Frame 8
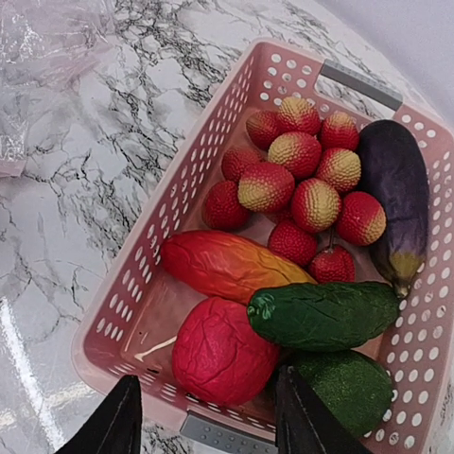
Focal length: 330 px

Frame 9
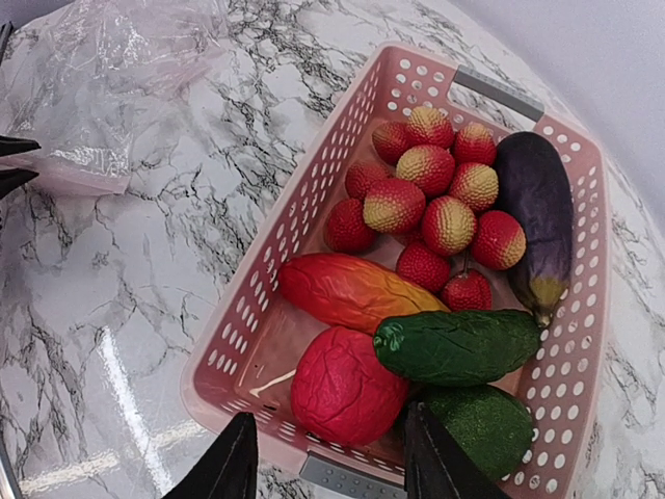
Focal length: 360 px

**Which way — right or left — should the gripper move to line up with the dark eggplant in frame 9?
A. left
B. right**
B

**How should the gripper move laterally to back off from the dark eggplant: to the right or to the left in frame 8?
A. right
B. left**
B

